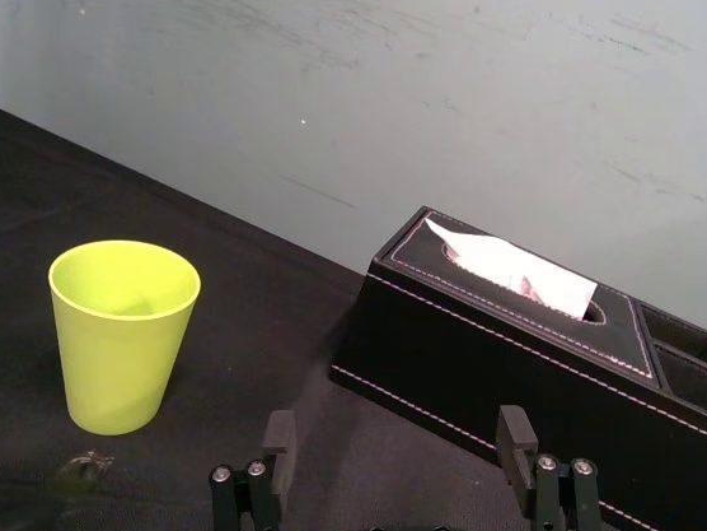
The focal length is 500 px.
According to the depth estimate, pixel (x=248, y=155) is 76.4 centimeters from the camera.
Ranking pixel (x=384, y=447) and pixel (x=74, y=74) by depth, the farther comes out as pixel (x=74, y=74).
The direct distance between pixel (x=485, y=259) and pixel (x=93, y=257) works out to 23.2 centimeters.
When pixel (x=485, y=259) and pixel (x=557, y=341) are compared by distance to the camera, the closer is pixel (x=557, y=341).
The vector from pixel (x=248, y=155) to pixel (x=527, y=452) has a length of 68.3 centimeters.
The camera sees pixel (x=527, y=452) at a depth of 15.7 centimeters.
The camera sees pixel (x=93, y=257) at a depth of 24.4 centimeters.
